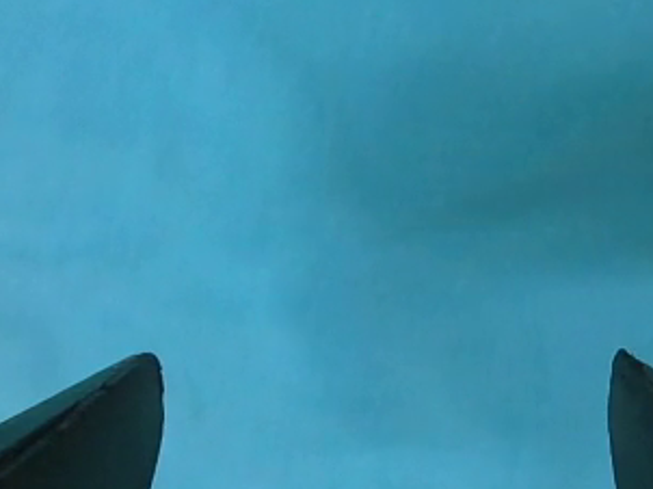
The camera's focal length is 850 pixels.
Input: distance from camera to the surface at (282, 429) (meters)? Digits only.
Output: 0.214
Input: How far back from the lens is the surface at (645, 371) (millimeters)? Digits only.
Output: 127
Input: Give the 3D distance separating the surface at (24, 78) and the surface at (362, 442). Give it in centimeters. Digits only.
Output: 11.5
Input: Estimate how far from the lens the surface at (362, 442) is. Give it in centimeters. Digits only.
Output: 21.1
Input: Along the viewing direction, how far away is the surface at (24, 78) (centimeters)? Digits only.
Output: 19.4
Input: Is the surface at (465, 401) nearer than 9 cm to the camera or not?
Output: no
